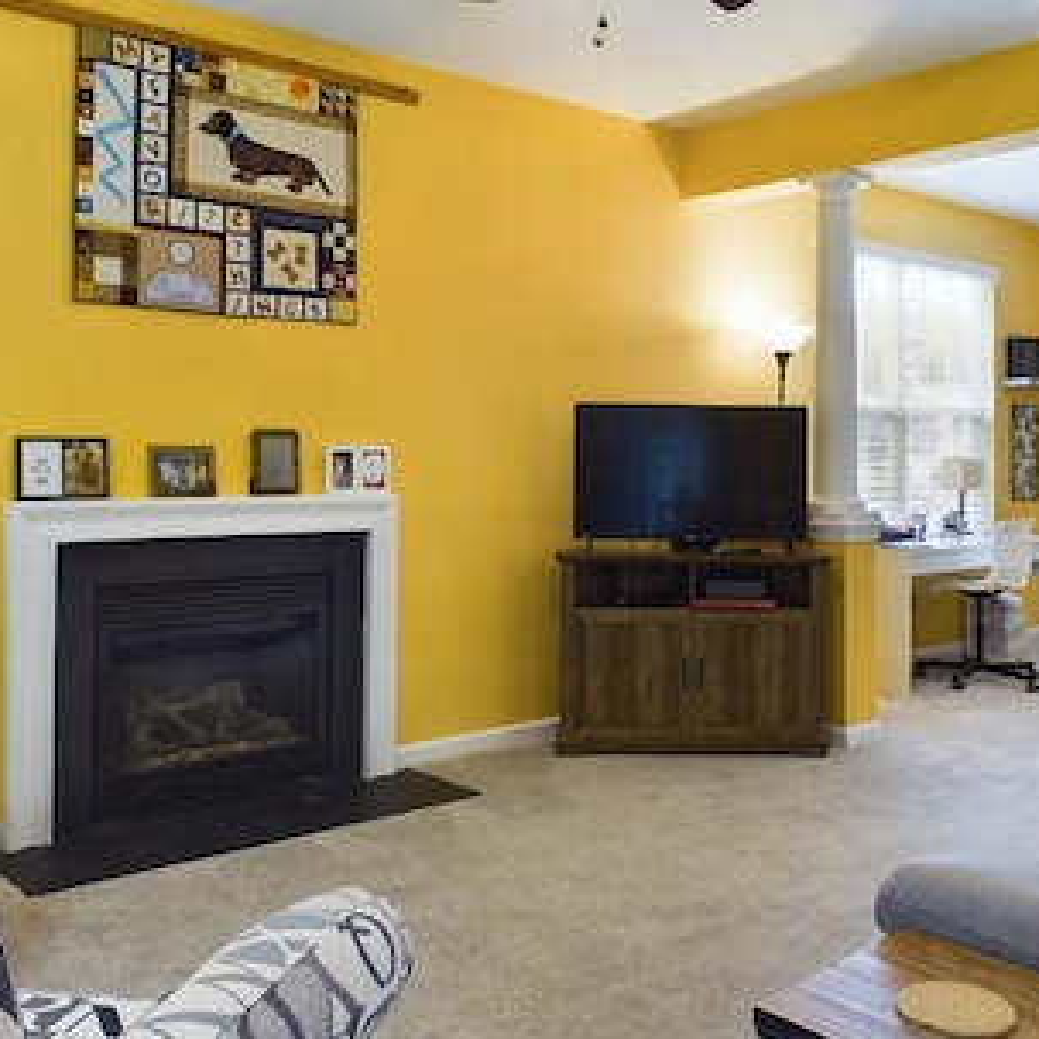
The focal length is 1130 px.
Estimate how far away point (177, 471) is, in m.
3.83
